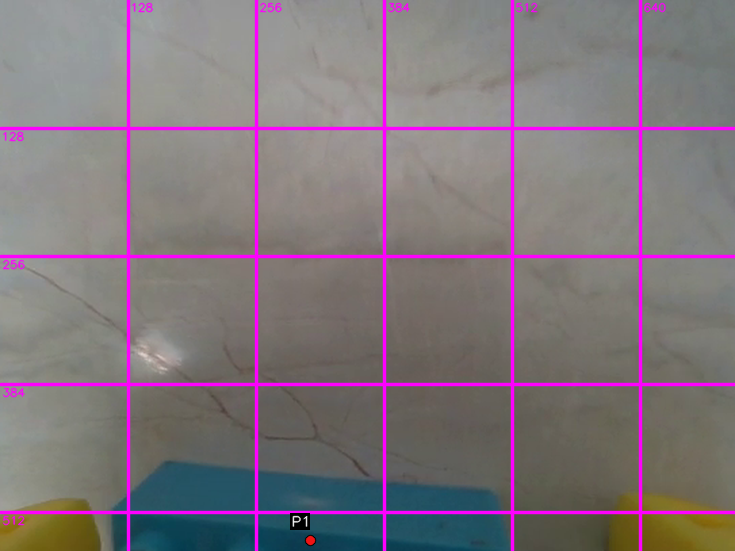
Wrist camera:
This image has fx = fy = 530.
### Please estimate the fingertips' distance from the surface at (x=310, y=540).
The straight-line distance between the gripper tips and the surface at (x=310, y=540) is 1.4 centimetres.

